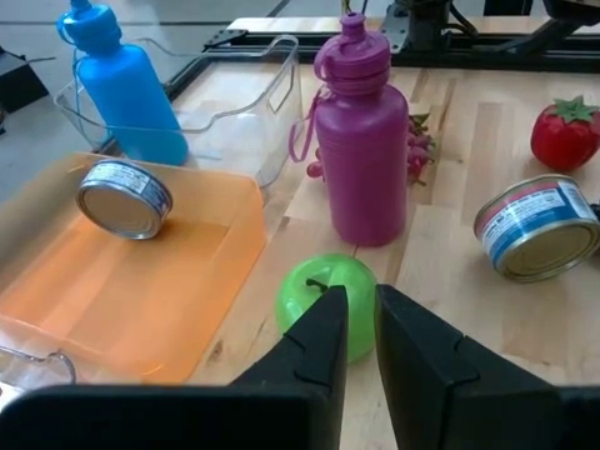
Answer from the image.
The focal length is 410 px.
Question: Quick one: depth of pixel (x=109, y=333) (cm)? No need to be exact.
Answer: It's roughly 37 cm from the lens.

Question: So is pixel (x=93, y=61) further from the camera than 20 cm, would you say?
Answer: yes

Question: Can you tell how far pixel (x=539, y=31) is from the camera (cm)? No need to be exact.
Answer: Its depth is about 53 cm.

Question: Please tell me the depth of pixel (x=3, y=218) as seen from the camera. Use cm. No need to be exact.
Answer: Looks like 42 cm.

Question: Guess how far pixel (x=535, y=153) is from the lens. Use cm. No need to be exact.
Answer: Estimated at 41 cm.

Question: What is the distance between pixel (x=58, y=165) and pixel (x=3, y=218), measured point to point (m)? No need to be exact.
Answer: Just about 0.08 m.

